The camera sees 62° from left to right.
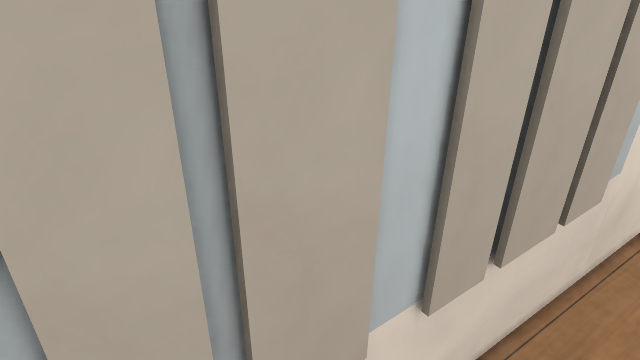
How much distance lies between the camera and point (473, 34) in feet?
2.537

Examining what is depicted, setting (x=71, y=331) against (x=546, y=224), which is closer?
(x=71, y=331)

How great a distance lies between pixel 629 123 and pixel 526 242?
403 mm

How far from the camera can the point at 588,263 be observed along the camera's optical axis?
1.740m

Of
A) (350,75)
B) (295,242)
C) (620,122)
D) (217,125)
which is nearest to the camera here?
(217,125)

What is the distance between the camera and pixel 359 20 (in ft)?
2.022

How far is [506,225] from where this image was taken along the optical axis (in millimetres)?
1161

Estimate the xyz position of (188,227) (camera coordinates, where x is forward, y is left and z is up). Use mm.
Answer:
(600, 149, -54)

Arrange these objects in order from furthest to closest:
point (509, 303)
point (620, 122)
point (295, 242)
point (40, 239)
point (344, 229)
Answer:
point (509, 303) > point (620, 122) > point (344, 229) > point (295, 242) > point (40, 239)

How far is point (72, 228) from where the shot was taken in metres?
0.512

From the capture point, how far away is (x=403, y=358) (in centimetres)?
118.9

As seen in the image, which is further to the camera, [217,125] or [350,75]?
[350,75]

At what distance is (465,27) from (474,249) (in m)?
0.486

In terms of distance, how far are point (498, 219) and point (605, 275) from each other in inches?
36.67

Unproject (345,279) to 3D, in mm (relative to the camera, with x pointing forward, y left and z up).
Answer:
(845, -41, -159)

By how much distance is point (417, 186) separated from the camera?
906 mm

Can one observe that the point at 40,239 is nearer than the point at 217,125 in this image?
Yes

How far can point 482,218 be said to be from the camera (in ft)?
3.431

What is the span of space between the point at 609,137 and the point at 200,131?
3.506 ft

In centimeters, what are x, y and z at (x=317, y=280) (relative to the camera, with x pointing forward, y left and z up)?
(80.0, 0.4, -15.2)

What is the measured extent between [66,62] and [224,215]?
28.2cm

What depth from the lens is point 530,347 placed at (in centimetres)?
152.6

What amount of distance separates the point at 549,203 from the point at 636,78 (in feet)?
1.124
